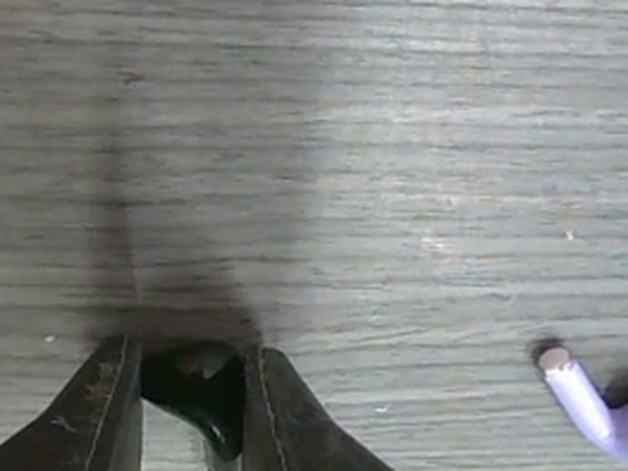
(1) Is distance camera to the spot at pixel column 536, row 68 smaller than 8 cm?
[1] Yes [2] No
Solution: 2
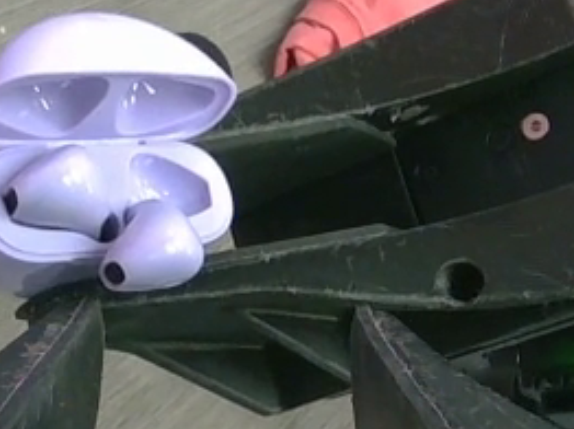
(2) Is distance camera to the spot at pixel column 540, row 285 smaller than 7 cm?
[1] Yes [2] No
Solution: 2
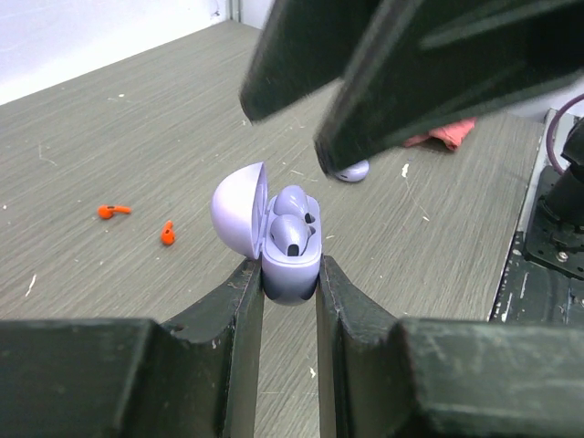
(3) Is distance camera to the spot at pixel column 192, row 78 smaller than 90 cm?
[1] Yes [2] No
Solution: 1
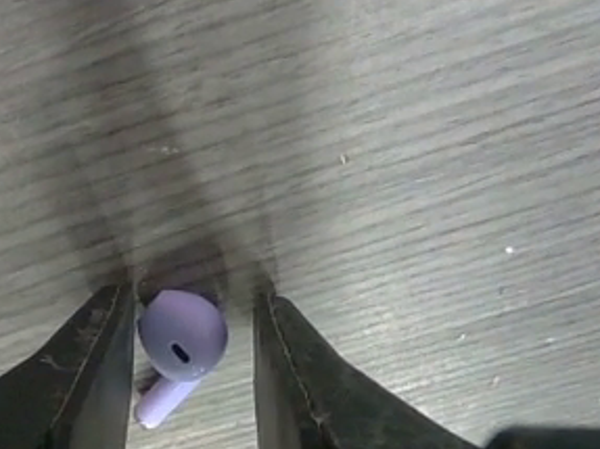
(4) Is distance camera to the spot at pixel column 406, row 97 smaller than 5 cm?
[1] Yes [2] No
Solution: 2
